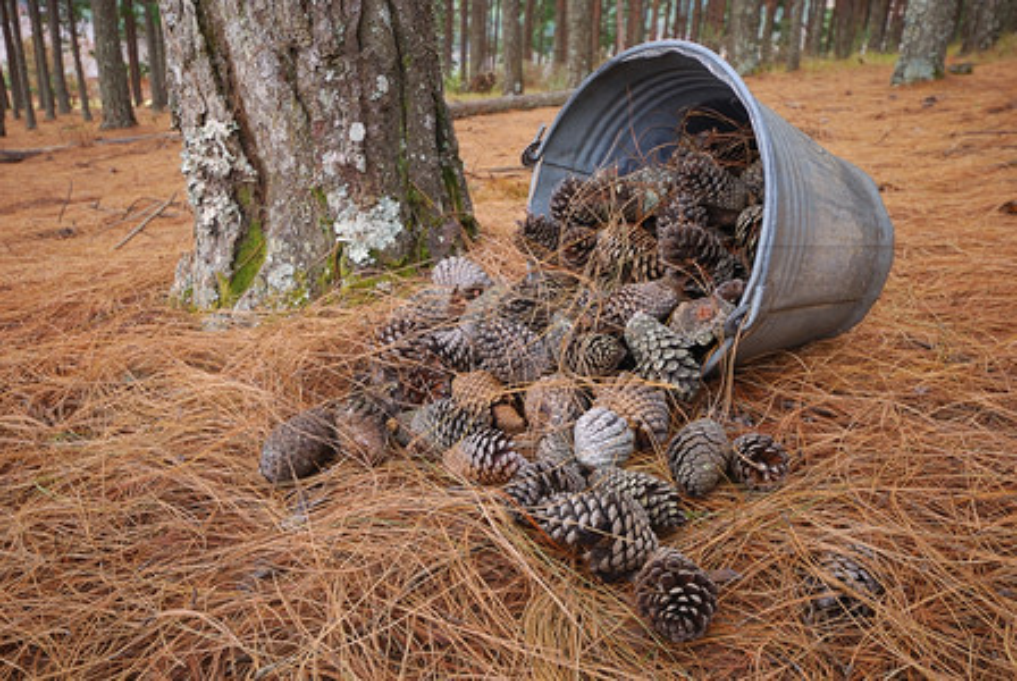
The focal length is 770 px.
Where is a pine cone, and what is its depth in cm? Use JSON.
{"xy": [600, 530], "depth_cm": 51.5}
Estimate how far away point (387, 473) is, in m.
0.631
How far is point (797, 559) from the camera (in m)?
0.528
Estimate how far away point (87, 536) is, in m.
0.561
